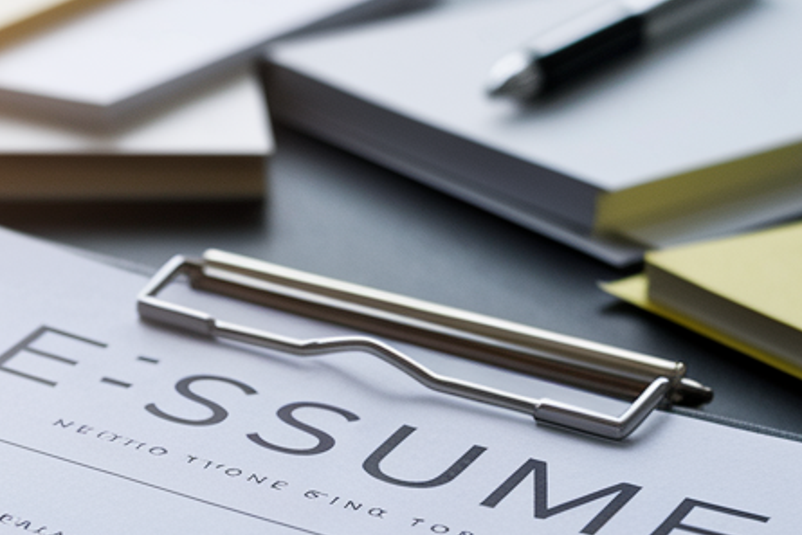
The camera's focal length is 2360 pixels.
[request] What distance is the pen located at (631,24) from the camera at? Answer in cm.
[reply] 54.7 centimetres
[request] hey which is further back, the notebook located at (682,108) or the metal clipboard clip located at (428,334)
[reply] the notebook
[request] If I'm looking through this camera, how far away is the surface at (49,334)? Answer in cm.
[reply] 43.6 centimetres
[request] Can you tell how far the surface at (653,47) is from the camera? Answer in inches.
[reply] 21.9 inches
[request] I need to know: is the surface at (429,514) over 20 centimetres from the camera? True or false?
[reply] true
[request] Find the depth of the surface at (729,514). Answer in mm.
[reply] 382 millimetres
